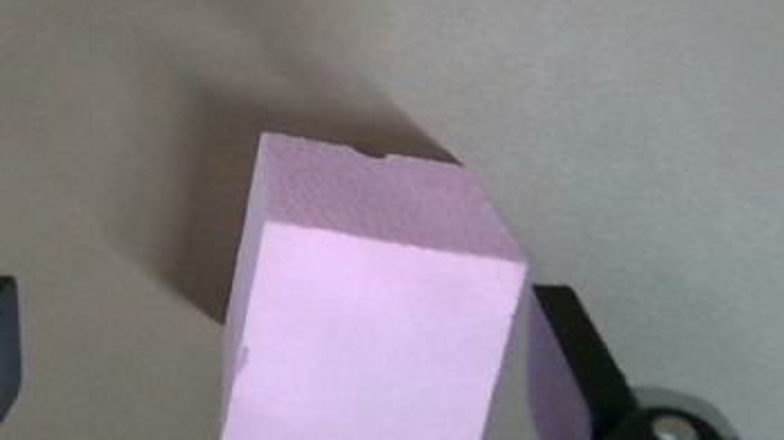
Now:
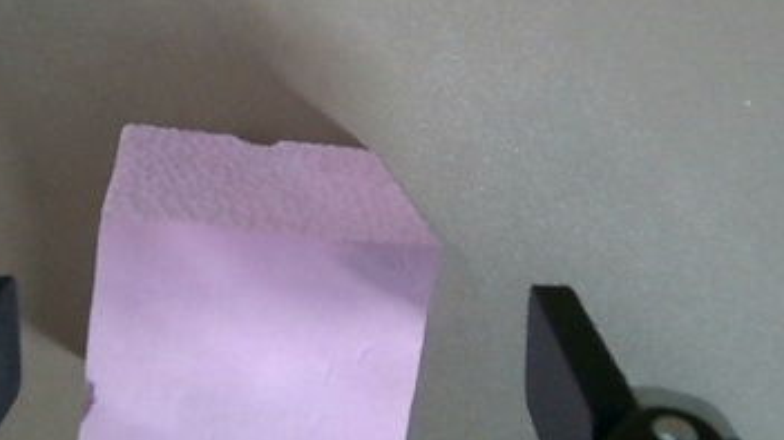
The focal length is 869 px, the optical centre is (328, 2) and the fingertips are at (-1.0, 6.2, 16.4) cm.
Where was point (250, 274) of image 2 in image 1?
[370, 271]
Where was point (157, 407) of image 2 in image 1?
[294, 371]
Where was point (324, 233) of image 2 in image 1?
[435, 245]
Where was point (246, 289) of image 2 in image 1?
[367, 283]
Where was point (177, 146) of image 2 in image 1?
[307, 156]
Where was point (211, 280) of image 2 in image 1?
[339, 274]
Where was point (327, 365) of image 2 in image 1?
[429, 349]
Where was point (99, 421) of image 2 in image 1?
[249, 378]
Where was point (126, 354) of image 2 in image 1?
[273, 328]
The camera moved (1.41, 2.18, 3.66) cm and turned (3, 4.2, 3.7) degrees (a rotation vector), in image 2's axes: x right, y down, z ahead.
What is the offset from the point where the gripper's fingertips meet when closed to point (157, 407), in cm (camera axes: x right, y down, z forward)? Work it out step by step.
In image 1: (294, 371)
Lens distortion: small
Without the rotation = (294, 371) rotated by (-3, -4.2, -3.7) degrees = (254, 431)
Parallax in x = 254 - 157 = 97 px
Pixels from centre = 254 - 328 = -74 px
Depth = (focal length * move right - pixels from centre * move ahead) / parallax = (869 * 1.41 - (-74) * 3.66) / 97 = (1225.29 - (-270.84)) / 97 = 1496.13 / 97 = 15.4 cm
Right of the camera = (x - centre x) * depth / focal length = (157 - 328) * 15.4 / 869 = -3.0 cm
Down from the camera = (y - centre y) * depth / focal length = (407 - 2) * 15.4 / 869 = 7.2 cm
From the fingertips = (right, down, depth) - fingertips = (-3.0, 7.2, 15.4) - (-1.0, 6.2, 16.4) = (-2.0, 1.0, -1.0) cm
Between the fingers? maybe
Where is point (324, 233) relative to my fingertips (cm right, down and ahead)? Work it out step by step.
In image 1: (435, 245)
Lens distortion: small
Without the rotation = (435, 245) rotated by (-3, -4.2, -3.7) degrees = (389, 287)
Parallax in x = 389 - 324 = 65 px
Pixels from centre = 389 - 328 = 61 px
Depth = (focal length * move right - pixels from centre * move ahead) / parallax = (869 * 1.41 - 61 * 3.66) / 65 = (1225.29 - 223.26) / 65 = 1002.03 / 65 = 15.4 cm
Right of the camera = (x - centre x) * depth / focal length = (324 - 328) * 15.4 / 869 = -0.1 cm
Down from the camera = (y - centre y) * depth / focal length = (233 - 2) * 15.4 / 869 = 4.1 cm
From the fingertips = (right, down, depth) - fingertips = (-0.1, 4.1, 15.4) - (-1.0, 6.2, 16.4) = (0.9, -2.1, -1.0) cm
Between the fingers? no
